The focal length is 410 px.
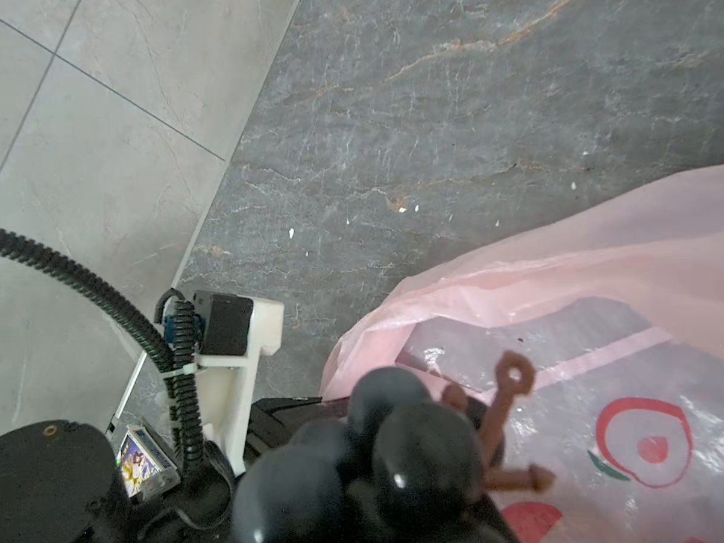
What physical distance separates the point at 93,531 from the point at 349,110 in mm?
377

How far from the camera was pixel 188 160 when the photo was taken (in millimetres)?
565

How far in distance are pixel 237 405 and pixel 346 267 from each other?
0.182 m

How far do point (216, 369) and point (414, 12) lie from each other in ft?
1.239

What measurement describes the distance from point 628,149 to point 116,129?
529mm

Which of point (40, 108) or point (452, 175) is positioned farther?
point (40, 108)

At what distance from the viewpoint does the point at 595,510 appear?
23.7 centimetres

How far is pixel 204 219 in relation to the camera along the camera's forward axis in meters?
0.519

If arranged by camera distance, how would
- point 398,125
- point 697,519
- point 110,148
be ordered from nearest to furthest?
1. point 697,519
2. point 398,125
3. point 110,148

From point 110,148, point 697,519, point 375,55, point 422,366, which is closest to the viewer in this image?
point 697,519

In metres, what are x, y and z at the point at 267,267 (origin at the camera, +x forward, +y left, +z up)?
(0.435, 0.100, 0.004)

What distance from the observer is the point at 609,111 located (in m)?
0.285

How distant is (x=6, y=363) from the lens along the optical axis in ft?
1.596

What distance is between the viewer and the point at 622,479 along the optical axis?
232 mm

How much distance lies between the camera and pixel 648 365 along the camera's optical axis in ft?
0.780

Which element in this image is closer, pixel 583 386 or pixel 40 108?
pixel 583 386

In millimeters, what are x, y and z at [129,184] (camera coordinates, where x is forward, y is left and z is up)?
(520, 291, 103)

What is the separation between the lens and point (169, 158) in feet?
1.790

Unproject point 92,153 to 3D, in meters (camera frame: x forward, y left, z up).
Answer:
(0.482, 0.312, 0.129)

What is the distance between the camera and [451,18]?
0.383 metres

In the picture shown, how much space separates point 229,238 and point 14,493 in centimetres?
34.4

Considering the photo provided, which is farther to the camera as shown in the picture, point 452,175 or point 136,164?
point 136,164

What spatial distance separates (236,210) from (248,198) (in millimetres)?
20
